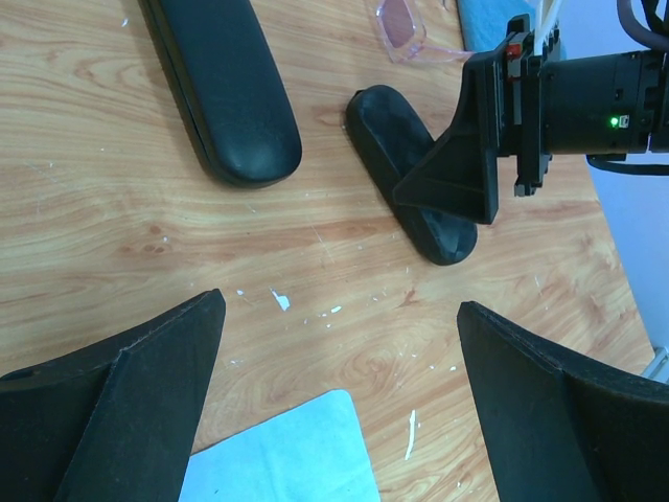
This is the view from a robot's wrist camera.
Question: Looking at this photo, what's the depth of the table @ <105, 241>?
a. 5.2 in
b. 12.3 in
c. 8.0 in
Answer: c

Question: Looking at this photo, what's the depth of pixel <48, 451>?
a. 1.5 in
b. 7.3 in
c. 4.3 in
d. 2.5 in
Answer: d

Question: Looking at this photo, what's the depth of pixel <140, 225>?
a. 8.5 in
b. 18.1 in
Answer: a

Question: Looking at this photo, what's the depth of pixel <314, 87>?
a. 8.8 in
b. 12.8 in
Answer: b

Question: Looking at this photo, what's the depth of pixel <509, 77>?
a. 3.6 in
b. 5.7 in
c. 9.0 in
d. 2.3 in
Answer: c

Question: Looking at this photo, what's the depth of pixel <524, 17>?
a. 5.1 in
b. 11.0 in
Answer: b

